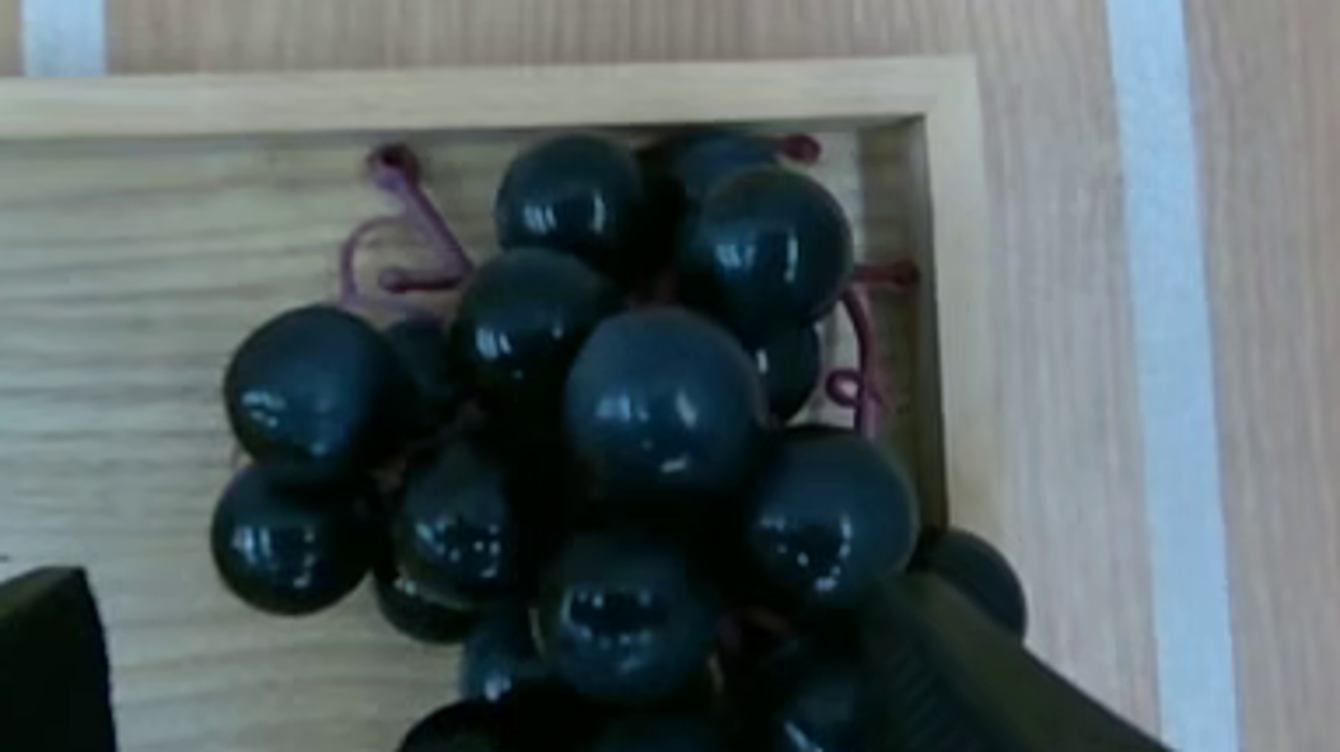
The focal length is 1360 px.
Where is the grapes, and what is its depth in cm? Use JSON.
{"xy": [631, 561], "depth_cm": 14.2}
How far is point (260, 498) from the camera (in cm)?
16.6
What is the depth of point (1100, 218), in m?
0.21
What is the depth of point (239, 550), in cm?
16.6
